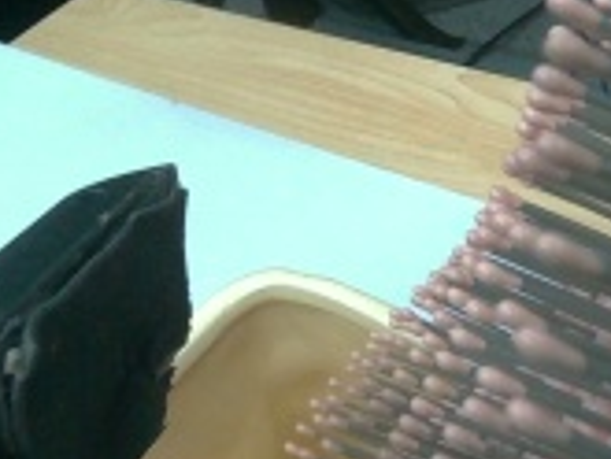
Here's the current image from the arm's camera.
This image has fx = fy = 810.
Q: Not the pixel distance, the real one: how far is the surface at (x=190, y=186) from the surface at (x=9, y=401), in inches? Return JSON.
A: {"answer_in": 12.4}
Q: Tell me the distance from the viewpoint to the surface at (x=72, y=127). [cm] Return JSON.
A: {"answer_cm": 43.9}
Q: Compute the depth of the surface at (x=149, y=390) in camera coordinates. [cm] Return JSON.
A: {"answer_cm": 8.9}
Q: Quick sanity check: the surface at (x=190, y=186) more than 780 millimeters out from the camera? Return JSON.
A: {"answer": false}
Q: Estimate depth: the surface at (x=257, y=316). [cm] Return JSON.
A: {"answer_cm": 17.9}
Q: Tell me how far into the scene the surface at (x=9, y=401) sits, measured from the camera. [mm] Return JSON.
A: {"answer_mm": 68}
